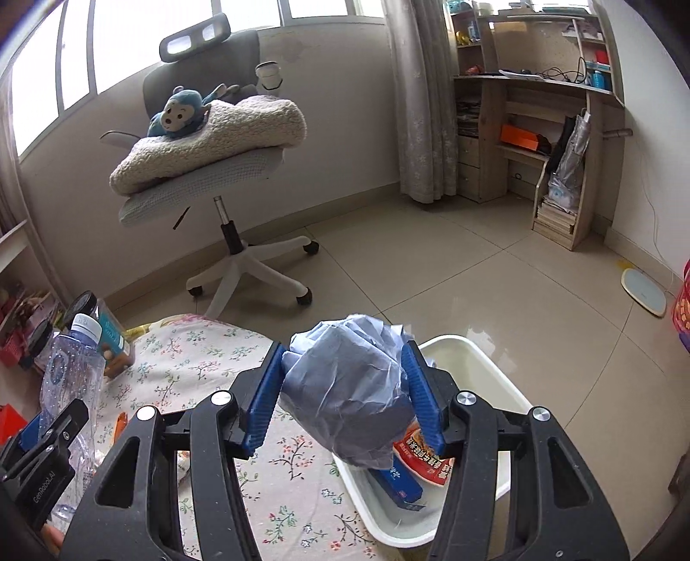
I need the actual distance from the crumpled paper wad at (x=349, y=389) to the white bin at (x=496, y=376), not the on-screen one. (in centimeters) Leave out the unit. 27.5
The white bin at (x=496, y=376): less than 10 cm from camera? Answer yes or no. No
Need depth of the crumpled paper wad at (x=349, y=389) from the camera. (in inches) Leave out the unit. 3.7
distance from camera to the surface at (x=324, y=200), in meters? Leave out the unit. 1.335
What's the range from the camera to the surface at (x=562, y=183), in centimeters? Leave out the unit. 74.7
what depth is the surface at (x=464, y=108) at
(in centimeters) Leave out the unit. 109.4
